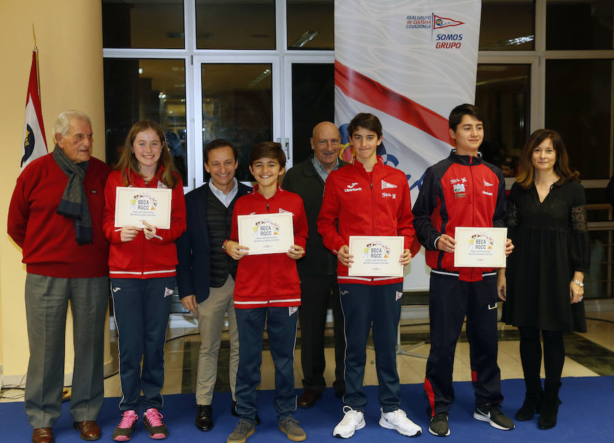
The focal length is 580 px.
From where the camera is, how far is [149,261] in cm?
314

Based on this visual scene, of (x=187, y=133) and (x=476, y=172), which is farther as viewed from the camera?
(x=187, y=133)

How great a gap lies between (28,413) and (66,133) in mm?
1559

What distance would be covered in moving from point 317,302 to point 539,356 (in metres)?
1.37

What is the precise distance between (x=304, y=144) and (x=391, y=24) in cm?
194

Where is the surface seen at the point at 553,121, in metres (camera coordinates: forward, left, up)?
(6.57, -2.81, 1.14)

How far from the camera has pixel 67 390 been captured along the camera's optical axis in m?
4.01

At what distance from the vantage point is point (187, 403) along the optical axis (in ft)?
12.3

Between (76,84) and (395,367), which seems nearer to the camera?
(395,367)

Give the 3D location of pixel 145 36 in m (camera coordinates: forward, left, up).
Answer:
(5.88, 1.65, 1.89)

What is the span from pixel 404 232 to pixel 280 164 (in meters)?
0.80

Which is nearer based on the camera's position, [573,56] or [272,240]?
[272,240]

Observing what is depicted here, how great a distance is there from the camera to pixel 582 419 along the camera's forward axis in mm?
3420

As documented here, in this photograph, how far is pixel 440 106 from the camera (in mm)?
4527

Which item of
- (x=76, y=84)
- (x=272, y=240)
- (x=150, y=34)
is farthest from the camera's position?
(x=150, y=34)

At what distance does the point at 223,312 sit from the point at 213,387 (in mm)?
466

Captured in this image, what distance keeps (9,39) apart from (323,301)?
2.78 metres

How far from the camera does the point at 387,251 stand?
10.2 ft

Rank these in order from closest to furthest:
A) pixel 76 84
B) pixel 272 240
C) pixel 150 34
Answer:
1. pixel 272 240
2. pixel 76 84
3. pixel 150 34

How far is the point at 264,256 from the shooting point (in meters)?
3.17

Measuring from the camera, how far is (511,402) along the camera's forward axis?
367cm

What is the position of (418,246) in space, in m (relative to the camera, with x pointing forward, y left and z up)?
(3.45, -0.67, -0.15)

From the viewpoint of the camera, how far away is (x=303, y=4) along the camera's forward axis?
6051 millimetres
